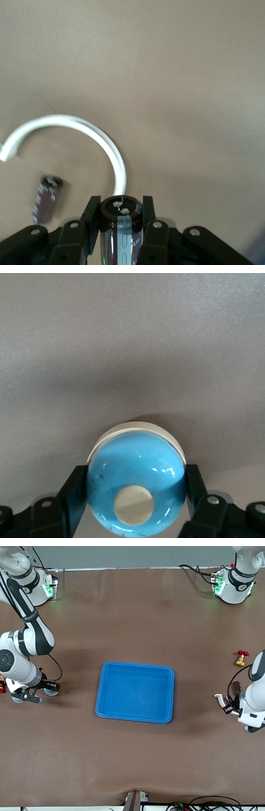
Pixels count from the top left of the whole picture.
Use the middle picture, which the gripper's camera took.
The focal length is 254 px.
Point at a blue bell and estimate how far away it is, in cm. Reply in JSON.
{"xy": [135, 489], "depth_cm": 12.0}
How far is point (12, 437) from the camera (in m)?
0.179
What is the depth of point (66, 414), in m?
0.174
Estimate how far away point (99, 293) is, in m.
0.157
